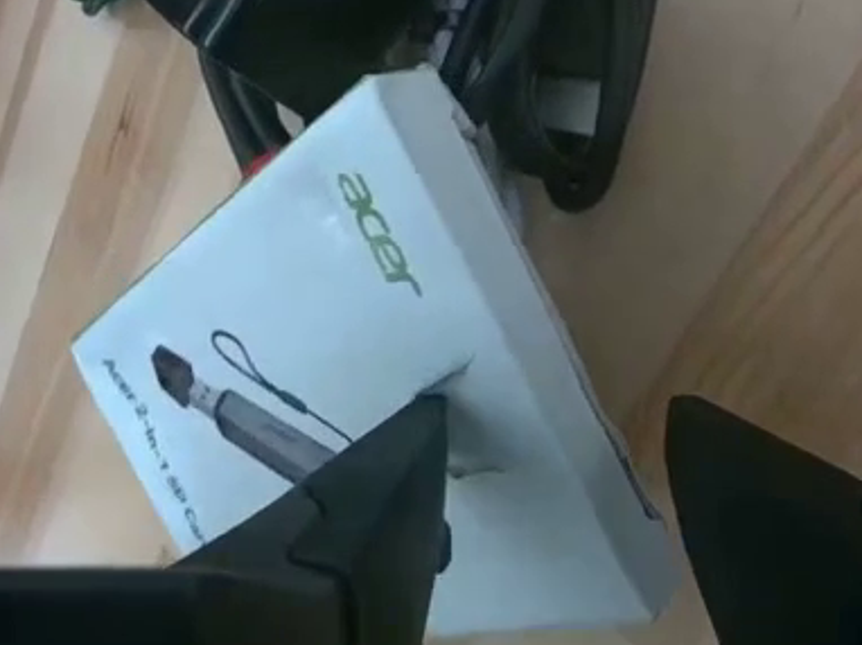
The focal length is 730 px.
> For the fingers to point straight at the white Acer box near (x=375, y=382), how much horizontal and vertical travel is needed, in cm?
2.7 to the left, 0.7 up
